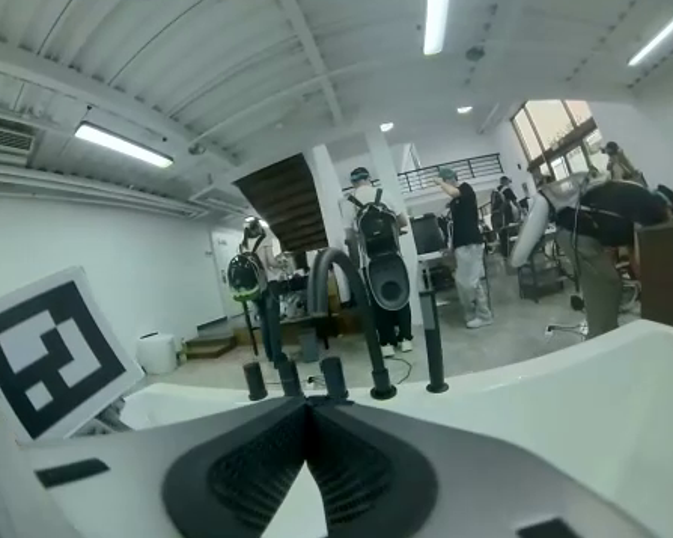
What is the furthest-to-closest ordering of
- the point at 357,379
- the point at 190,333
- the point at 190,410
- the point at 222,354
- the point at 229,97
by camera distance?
the point at 190,333 > the point at 222,354 > the point at 229,97 > the point at 357,379 > the point at 190,410

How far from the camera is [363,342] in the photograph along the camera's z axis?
2.45m

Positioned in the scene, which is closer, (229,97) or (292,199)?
(229,97)

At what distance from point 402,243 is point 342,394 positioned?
7.807ft

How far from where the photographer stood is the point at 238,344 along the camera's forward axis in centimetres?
323.3

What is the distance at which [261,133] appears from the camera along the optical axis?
2.78 metres

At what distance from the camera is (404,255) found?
264.1 cm

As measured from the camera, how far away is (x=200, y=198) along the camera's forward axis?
3.52 meters

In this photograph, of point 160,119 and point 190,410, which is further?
point 160,119

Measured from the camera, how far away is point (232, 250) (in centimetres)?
494.6

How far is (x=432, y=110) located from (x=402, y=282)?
271.7 cm

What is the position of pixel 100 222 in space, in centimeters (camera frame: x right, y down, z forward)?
(-330.2, -74.4, 222.1)

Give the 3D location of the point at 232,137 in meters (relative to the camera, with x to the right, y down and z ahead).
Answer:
(-1.341, -1.792, 2.661)

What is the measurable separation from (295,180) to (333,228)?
1215 mm

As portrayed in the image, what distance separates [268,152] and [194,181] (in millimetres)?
1494

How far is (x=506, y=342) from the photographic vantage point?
1630mm

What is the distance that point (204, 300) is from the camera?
4011 millimetres

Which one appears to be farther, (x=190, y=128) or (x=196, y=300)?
(x=196, y=300)

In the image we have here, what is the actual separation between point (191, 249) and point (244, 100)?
2990 mm

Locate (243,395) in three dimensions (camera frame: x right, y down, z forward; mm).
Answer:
(-239, 332, 513)

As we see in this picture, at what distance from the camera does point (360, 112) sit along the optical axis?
281.0cm

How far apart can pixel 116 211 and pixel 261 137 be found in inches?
97.41

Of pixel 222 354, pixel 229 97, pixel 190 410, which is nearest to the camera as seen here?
pixel 190 410
